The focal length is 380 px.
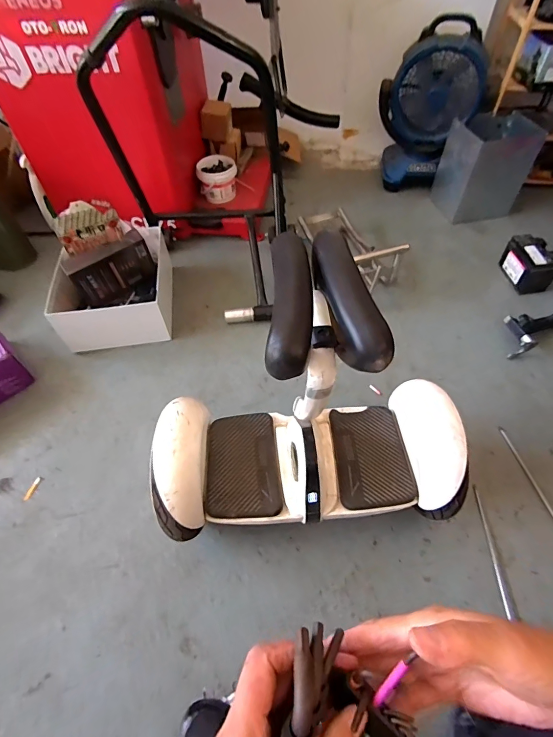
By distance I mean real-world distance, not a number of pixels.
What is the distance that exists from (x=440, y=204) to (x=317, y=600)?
140.2cm

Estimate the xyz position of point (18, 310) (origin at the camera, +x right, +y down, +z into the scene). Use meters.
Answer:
(-0.798, -0.178, 1.164)

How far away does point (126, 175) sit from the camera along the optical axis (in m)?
1.09

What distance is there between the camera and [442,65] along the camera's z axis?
4.134ft

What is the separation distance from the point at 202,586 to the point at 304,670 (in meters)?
0.58

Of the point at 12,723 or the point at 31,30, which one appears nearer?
the point at 12,723

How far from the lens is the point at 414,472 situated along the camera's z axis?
678 mm

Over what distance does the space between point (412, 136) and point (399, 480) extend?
136.2 centimetres

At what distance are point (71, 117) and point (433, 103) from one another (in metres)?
1.21

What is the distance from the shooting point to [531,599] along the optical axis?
2.240 feet

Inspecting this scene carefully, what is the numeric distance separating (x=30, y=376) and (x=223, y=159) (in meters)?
0.97

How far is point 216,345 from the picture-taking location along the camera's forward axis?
105.7cm

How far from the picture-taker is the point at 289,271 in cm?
35.7

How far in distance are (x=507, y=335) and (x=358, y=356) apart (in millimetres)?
891

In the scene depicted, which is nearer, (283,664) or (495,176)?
(283,664)

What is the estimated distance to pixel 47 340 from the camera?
1100 mm

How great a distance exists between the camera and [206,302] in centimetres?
117.7

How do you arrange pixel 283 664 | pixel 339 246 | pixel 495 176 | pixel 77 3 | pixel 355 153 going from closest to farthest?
1. pixel 283 664
2. pixel 339 246
3. pixel 77 3
4. pixel 495 176
5. pixel 355 153

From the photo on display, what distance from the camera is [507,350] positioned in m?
1.01

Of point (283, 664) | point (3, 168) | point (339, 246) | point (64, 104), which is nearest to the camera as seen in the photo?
point (283, 664)

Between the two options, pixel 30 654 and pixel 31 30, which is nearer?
pixel 30 654

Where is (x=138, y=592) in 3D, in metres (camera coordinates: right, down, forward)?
(-0.264, 0.427, 0.718)

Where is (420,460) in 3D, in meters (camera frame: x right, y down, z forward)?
(0.253, 0.163, 0.663)
